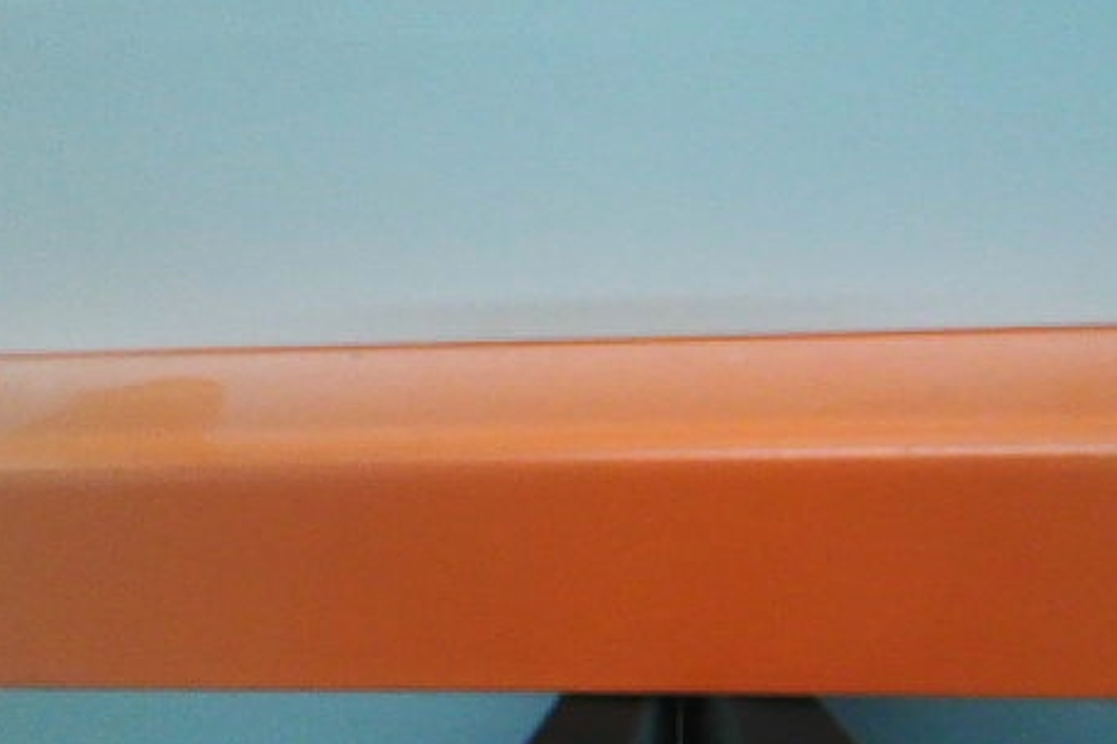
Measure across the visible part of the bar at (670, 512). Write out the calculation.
True size ≈ 3.0 cm
Edge pixels: (670, 340), (670, 689)
Apparent size = 689 - 340 = 349 px
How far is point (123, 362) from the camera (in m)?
0.114
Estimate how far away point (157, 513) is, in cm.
9.2
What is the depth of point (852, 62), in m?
0.097
